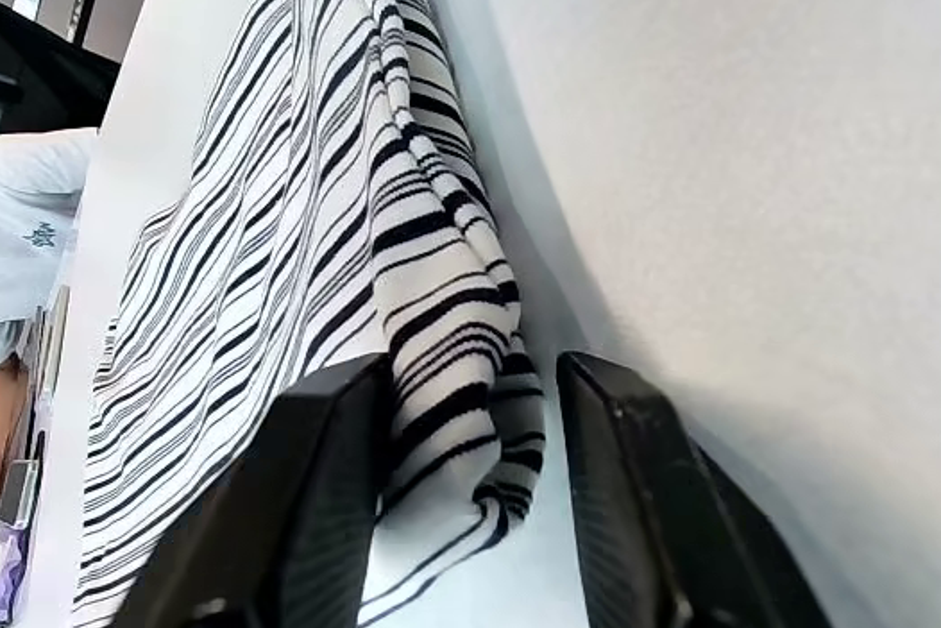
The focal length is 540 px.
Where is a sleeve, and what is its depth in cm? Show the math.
Location: (33, 163)
Edge pixels: (28, 135), (28, 194)
Apparent size = 194 - 135 = 59 px
True size: about 9.9 cm
Depth = focal length * true size / apparent size = 540 * 9.9 / 59 = 90.6 cm
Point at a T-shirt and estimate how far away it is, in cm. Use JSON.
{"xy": [9, 190], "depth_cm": 90.2}
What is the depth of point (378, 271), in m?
0.107
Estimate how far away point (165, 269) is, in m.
0.286
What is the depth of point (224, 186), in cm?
25.1
